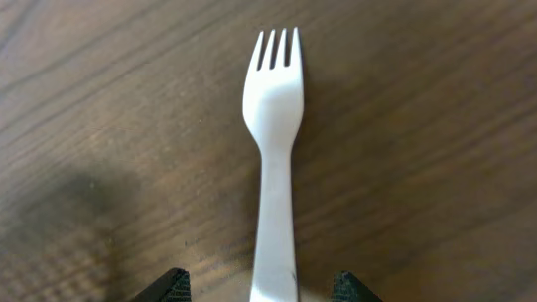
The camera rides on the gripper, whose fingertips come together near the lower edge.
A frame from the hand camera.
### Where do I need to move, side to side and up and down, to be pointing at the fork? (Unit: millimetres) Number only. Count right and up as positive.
6, 49

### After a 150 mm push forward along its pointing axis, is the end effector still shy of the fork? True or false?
False.

